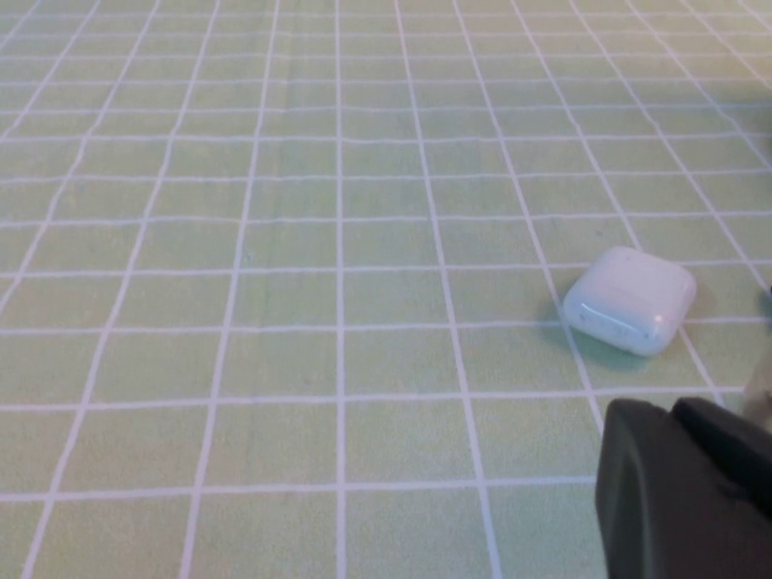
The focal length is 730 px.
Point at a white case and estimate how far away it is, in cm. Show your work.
Pixel: (630, 298)
Endpoints: (580, 277), (682, 320)
Size in the image = √((682 - 580)² + (320 - 277)²) = 111 px
True size ≈ 4.3 cm
Distance from the camera = focal length × true size / size in the image = 730 × 4.3 / 111 = 28.3 cm
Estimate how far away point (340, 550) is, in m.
0.23
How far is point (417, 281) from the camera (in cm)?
33.2
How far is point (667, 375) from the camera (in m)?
0.29
